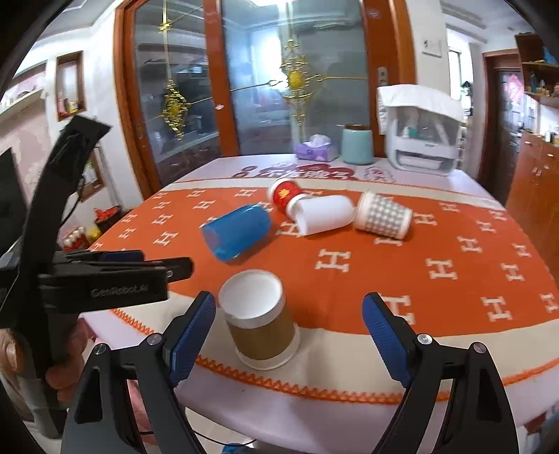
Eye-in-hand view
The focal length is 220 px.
If the blue plastic cup seen at 231,234 and the brown paper cup seen at 265,333 were towed in a line straight toward the camera, would the brown paper cup seen at 265,333 be in front?
a) yes
b) no
Answer: a
Rotating the image by a full turn, which half holds the white cup seen at 379,215, left or right?
a) right
b) left
Answer: a
If the white cup seen at 379,215 should be pushed toward the blue plastic cup seen at 231,234, do the fingers go on its left or right side in the camera image?
a) left
b) right
Answer: b
Would the white cup seen at 379,215 need a longer hook than the brown paper cup seen at 265,333 to pull it in to the camera?
a) yes
b) no
Answer: a
